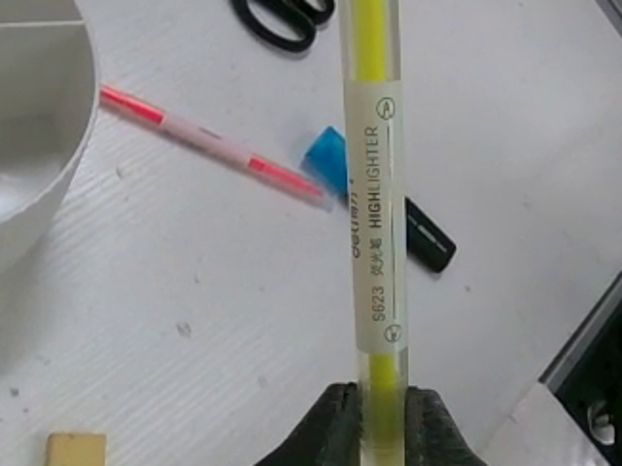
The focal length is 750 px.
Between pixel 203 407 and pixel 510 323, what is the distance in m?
0.21

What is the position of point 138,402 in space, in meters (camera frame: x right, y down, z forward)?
(-0.078, 0.077, 0.346)

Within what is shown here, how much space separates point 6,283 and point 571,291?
0.34 m

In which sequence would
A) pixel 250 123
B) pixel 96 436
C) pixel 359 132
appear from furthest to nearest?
1. pixel 250 123
2. pixel 96 436
3. pixel 359 132

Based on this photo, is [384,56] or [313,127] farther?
[313,127]

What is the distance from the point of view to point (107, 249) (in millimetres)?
368

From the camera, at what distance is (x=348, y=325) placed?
1.337 feet

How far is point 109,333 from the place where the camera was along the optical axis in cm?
35.2

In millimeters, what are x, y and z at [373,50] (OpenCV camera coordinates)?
(11, -30, 129)

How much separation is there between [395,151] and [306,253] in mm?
279

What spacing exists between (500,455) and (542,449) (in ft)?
0.11

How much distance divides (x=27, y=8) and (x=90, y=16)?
0.10 meters

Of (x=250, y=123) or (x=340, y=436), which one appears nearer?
(x=340, y=436)

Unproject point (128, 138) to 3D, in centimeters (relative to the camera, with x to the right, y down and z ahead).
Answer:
(-8.9, -4.6, 39.5)

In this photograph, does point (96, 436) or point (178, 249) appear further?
point (178, 249)

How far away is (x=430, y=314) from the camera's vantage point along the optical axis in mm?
435

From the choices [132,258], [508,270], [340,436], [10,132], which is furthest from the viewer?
[508,270]

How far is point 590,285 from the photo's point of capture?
0.51m

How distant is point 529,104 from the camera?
54.5cm

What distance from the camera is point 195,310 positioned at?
37.4 centimetres

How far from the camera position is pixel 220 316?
1.242ft

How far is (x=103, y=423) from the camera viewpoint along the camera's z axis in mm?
336

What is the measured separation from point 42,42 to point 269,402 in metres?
0.19
